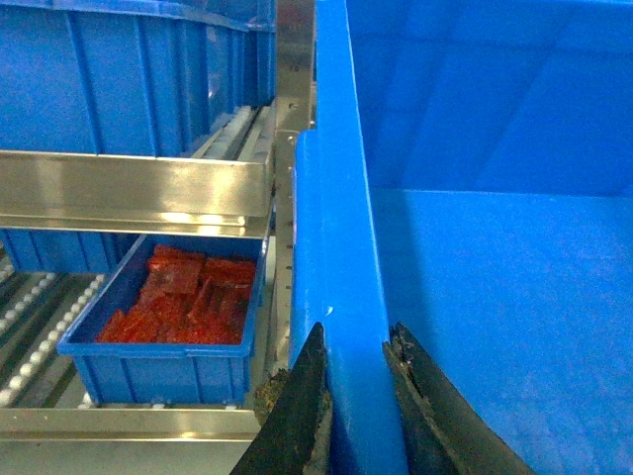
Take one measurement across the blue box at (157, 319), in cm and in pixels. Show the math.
Real span ≈ 34.9 cm
Edges: (78, 316), (254, 324)
Apparent span = sqrt((254 - 78)^2 + (324 - 316)^2) = 176 px
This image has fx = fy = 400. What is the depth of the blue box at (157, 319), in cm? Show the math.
Distance = focal length * real span / apparent span = 400 * 34.9 / 176 = 79.3 cm
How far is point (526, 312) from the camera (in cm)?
28.0
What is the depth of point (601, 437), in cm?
23.9
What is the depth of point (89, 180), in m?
0.421
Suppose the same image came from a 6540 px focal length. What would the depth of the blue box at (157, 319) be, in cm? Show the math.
Distance = focal length * real span / apparent span = 6540 * 34.9 / 176 = 1296.9 cm
